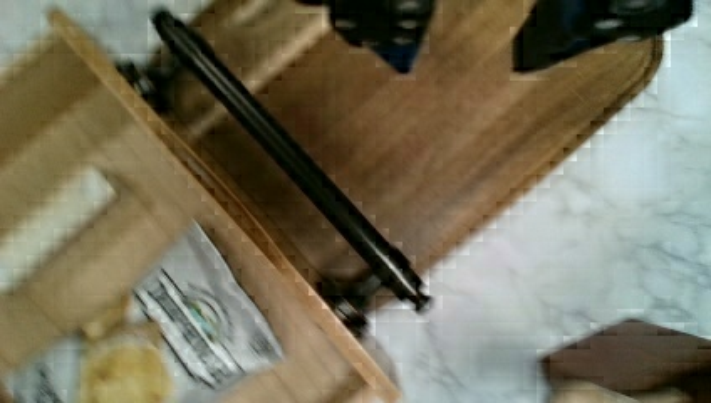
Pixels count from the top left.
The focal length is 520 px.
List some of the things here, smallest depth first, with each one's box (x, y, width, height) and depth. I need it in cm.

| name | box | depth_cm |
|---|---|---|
| dark brown block | [542, 321, 169, 75] | 36.0 |
| black cylindrical rod | [153, 10, 276, 301] | 36.3 |
| silver plastic packet | [5, 223, 278, 180] | 38.8 |
| wooden drawer | [0, 12, 399, 391] | 42.6 |
| wooden tray | [171, 0, 491, 279] | 44.4 |

